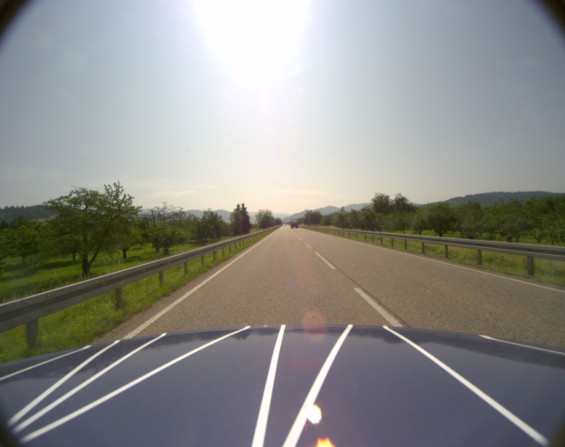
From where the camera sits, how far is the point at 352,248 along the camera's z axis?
12193mm

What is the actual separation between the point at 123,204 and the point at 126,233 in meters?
3.61

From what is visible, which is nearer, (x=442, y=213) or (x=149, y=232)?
(x=442, y=213)

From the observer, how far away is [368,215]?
27.4m

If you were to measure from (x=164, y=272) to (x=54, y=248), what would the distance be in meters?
24.6

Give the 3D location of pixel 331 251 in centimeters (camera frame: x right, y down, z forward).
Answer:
(276, 147, 1150)

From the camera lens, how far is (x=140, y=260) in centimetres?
3101

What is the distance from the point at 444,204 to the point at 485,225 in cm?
721

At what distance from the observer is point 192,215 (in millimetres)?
60224

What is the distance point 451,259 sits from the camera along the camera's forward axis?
872cm

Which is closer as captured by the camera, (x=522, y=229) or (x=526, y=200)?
(x=522, y=229)

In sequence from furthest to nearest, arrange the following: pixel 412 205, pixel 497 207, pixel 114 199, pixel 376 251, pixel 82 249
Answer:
pixel 412 205 > pixel 497 207 > pixel 114 199 > pixel 82 249 > pixel 376 251

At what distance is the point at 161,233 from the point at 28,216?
86.1 meters

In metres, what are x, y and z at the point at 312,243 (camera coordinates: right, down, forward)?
(2.35, 1.45, 16.22)

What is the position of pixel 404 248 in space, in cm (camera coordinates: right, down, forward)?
(759, 144, 1245)

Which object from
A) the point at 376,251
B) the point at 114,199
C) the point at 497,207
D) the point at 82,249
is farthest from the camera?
the point at 497,207

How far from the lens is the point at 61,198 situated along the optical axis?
21250mm

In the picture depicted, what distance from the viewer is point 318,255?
33.0 feet

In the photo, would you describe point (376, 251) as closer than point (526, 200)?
Yes

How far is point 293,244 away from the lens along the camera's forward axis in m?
15.9

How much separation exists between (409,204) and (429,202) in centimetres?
4045

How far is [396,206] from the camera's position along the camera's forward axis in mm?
71450

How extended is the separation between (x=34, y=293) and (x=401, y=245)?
96.2ft
